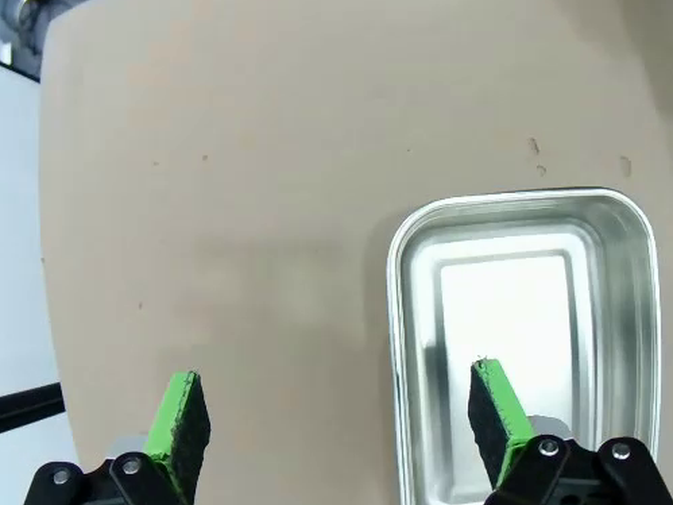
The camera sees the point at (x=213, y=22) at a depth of 28.2 cm.
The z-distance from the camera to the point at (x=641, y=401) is 20.6 cm.
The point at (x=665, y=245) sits 24.1 cm from the camera.
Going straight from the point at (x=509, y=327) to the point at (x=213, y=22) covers 25.6 cm.
